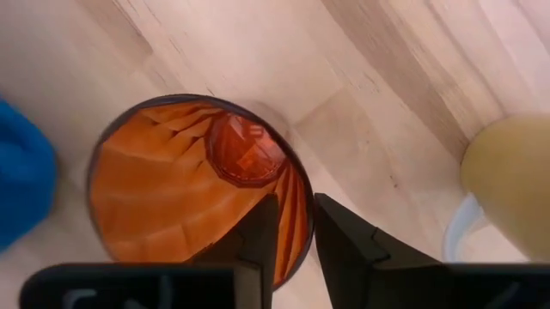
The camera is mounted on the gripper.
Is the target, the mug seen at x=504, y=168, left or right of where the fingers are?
Right
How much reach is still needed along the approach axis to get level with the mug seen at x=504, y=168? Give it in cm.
About 5.9 cm
